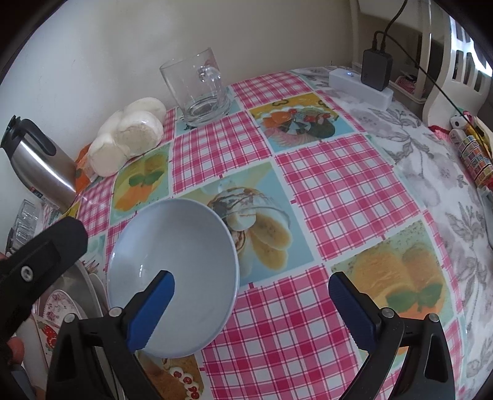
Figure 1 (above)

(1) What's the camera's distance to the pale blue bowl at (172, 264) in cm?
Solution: 14.6 cm.
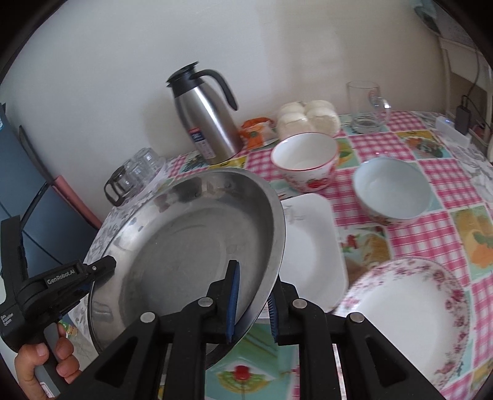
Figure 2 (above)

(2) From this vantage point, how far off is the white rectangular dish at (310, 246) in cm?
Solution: 23.8 cm.
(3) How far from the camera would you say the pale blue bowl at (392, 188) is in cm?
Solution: 21.4 cm.
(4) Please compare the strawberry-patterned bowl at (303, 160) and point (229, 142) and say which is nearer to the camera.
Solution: The strawberry-patterned bowl at (303, 160).
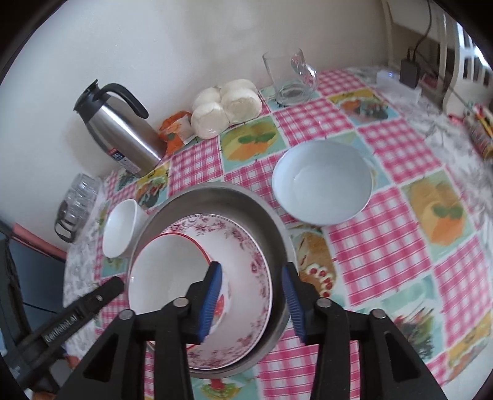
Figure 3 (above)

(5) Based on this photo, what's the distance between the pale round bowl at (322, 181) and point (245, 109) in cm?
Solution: 22.4 cm.
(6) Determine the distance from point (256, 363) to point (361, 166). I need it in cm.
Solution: 23.2 cm.
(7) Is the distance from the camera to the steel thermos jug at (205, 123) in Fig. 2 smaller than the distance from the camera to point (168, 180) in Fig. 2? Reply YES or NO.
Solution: YES.
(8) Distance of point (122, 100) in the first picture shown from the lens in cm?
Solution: 30.4 cm.
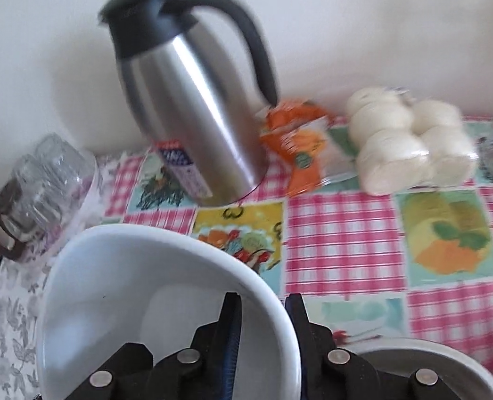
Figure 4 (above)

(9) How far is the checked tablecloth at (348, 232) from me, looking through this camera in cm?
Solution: 29.6 cm.
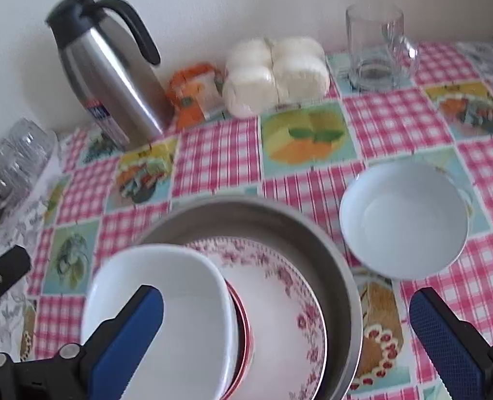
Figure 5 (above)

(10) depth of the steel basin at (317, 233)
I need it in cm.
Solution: 23.4 cm.
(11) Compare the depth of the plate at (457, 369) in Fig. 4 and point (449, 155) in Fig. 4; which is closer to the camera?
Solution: The plate at (457, 369) in Fig. 4.
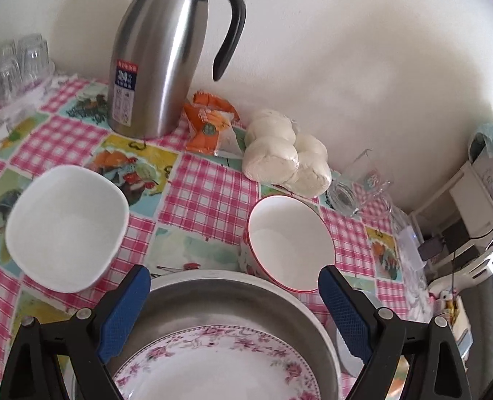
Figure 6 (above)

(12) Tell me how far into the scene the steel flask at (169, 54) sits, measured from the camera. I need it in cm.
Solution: 21.7 cm.
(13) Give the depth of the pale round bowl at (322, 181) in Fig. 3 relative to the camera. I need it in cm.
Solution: 22.2 cm.
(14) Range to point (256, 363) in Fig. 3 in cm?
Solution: 13.3 cm.
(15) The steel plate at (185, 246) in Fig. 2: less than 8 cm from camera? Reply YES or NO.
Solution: NO.
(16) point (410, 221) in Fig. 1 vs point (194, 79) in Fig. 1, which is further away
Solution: Point (194, 79) in Fig. 1.
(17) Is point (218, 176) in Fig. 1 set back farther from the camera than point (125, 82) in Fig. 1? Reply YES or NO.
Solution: NO.
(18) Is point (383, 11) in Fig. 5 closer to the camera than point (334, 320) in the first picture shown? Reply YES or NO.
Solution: NO.
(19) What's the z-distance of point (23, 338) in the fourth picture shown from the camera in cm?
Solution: 33.7 cm.
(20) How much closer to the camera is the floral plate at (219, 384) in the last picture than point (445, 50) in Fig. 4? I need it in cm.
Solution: 16.6 cm.
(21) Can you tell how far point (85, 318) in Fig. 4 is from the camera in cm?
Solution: 11.2 cm.
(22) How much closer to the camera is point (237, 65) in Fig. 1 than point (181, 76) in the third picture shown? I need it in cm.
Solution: 5.2 cm.
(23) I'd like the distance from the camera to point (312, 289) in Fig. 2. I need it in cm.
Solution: 19.5 cm.
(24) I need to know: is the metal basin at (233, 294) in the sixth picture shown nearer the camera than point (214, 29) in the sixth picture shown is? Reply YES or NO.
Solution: YES.
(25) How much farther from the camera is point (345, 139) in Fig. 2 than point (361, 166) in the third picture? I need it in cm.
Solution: 17.6 cm.
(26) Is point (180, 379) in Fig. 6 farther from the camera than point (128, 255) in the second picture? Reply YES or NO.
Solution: NO.
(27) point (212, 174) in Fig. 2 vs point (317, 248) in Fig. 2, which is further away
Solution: Point (317, 248) in Fig. 2.
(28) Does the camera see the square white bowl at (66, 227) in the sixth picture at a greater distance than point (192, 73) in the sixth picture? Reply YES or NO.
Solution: NO.
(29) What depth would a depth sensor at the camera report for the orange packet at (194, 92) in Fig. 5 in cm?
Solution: 43.4 cm.
